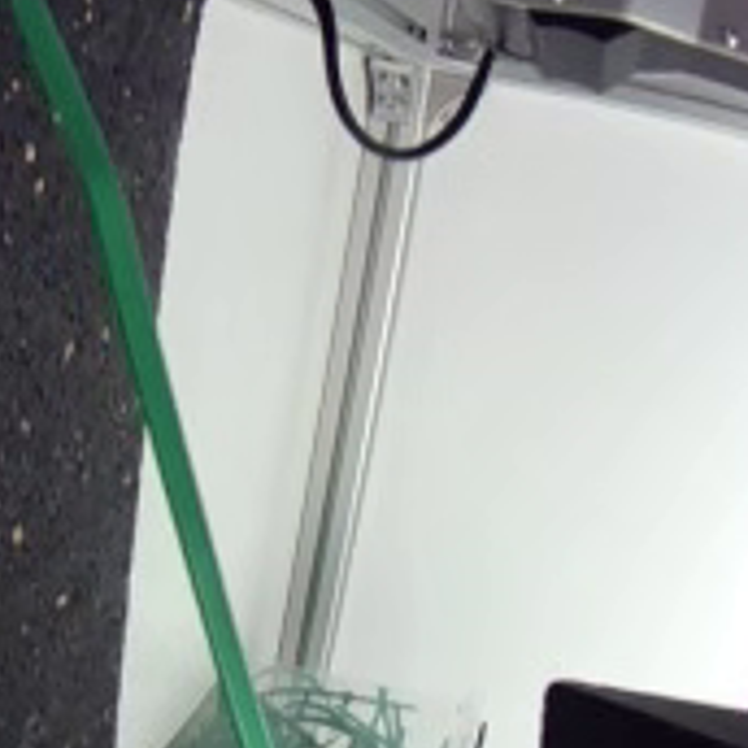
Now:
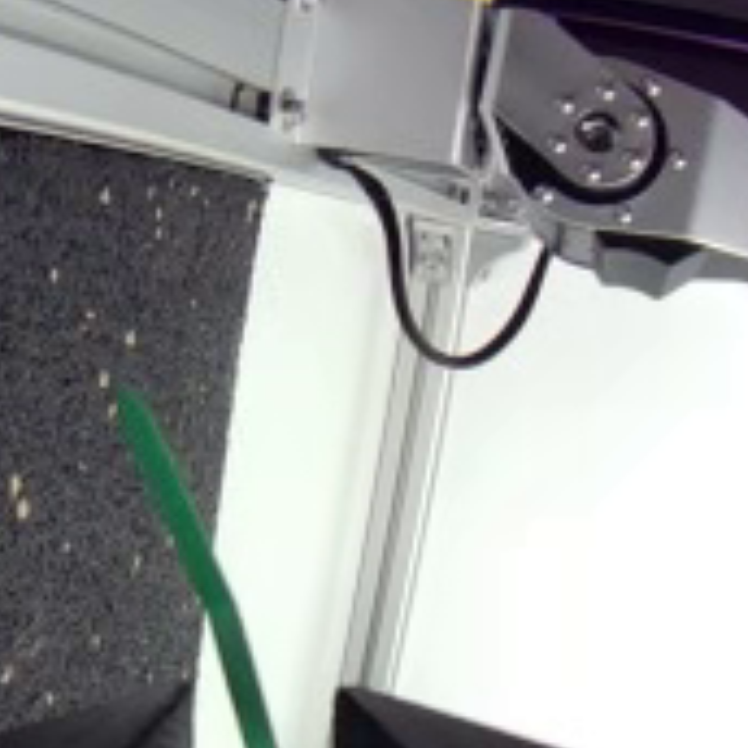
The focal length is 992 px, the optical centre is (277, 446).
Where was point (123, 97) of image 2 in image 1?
out of view
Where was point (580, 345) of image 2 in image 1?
[544, 190]
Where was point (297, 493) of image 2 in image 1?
[250, 318]
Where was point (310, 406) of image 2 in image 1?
[262, 230]
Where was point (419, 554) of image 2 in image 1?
[381, 399]
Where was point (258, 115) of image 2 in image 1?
out of view
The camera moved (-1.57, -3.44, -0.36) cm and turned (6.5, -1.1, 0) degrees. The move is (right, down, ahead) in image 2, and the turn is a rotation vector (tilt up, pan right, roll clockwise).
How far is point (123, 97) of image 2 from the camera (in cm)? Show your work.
Match in image 1: out of view, so can't triangulate
Estimated depth ≈ 21.6 cm
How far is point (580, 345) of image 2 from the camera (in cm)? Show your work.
Match in image 1: (544, 190)
Lens distortion: too large to triangulate
Estimated depth ≈ 72.3 cm
